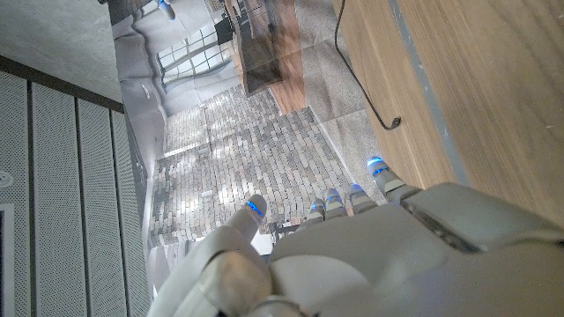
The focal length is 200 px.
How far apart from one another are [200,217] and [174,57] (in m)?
0.545

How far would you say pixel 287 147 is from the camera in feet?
1.882

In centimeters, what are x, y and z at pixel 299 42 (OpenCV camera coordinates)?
(4.9, -34.5, 58.4)

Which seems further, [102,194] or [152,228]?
[102,194]

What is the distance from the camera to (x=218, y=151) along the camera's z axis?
2.092ft

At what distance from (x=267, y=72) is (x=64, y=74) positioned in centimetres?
140.9

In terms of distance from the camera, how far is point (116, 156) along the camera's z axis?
142.7 centimetres

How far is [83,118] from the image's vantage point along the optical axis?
1.260m

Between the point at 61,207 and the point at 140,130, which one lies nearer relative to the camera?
the point at 140,130

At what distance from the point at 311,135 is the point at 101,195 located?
1459 mm

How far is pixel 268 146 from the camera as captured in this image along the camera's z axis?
590 millimetres

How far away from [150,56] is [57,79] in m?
0.957

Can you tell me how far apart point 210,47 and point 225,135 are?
0.970 feet

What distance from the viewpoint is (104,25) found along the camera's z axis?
3.219 ft

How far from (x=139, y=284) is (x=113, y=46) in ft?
4.552

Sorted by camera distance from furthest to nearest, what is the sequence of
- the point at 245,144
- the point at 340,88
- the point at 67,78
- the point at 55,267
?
the point at 67,78 → the point at 55,267 → the point at 245,144 → the point at 340,88

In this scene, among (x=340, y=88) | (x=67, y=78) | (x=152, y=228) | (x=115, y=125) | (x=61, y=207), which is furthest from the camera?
(x=115, y=125)

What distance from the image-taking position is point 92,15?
36.54 inches

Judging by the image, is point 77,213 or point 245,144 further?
point 77,213

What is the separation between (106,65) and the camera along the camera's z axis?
3.913ft

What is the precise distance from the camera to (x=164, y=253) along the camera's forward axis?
2.214 ft

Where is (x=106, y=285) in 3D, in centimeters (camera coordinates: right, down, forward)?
(-105.0, 64.2, 116.0)

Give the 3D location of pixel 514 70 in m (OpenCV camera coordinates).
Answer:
(0.144, -0.056, 0.122)
